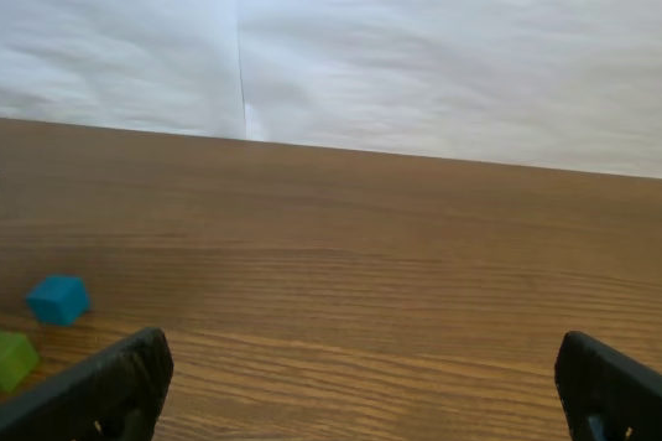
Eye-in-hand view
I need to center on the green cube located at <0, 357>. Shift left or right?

left

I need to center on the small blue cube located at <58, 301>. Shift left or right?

left

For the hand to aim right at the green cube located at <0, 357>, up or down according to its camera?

down

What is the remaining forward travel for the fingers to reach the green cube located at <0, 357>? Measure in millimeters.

108

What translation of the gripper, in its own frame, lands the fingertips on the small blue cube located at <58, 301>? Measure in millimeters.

left: 228, down: 117 and forward: 160

